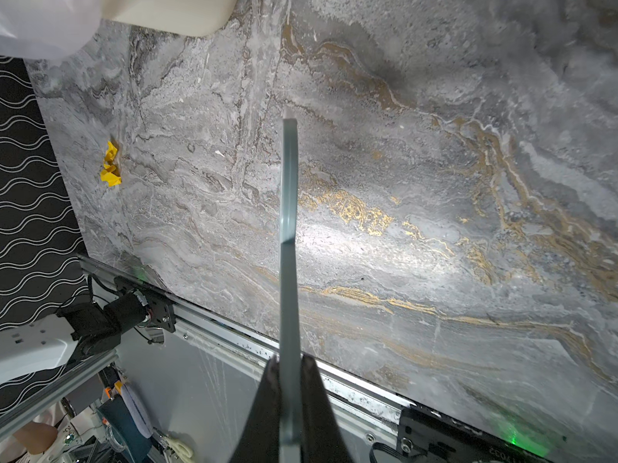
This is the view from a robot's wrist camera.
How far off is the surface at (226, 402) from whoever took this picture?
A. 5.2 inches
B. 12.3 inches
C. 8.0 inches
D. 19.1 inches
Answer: D.
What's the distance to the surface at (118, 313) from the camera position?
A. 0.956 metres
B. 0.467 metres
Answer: B.
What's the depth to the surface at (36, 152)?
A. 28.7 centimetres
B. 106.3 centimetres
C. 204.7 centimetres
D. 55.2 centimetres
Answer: D.
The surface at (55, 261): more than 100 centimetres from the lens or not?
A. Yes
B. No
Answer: B.
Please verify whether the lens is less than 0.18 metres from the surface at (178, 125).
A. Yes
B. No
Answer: B.
